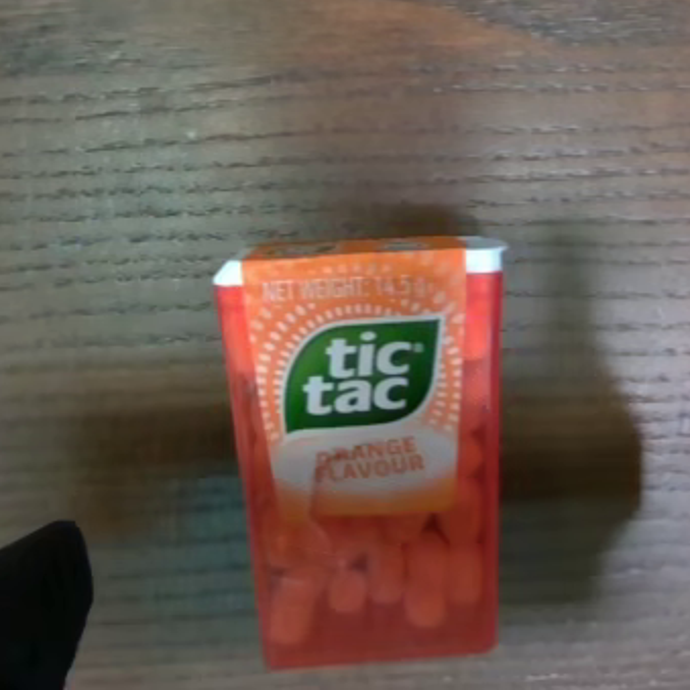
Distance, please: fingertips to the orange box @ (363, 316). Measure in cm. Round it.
4 cm
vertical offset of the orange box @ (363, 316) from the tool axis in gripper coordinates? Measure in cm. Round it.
up 4 cm
